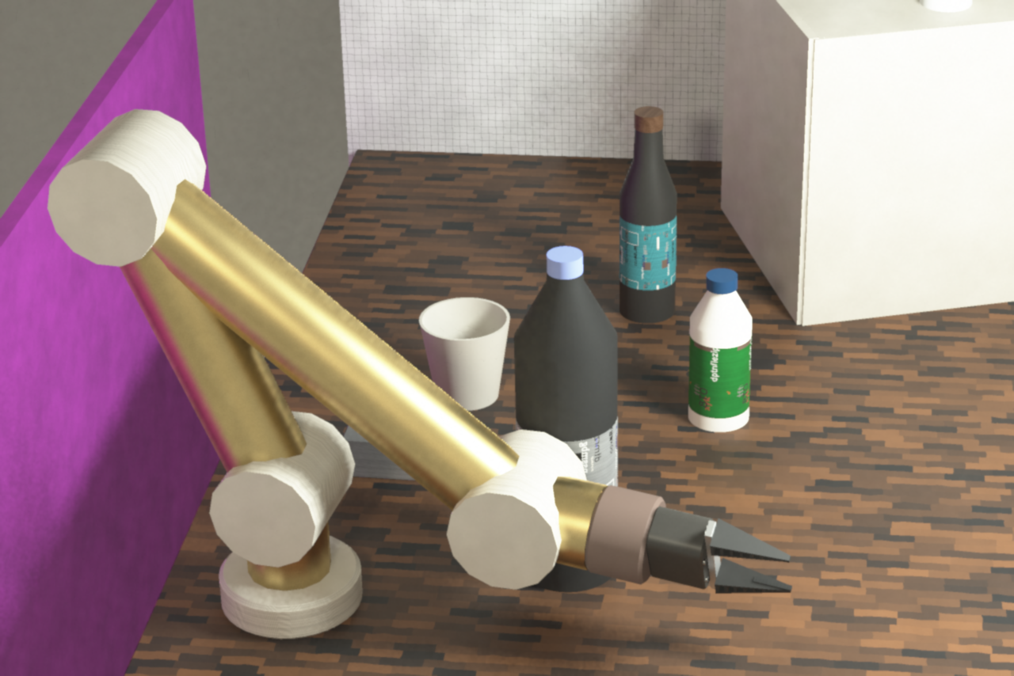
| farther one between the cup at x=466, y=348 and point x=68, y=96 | Point x=68, y=96 |
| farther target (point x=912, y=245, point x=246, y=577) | Point x=912, y=245 |
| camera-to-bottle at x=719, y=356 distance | 7.4 ft |
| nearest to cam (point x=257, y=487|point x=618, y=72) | Point x=257, y=487 |
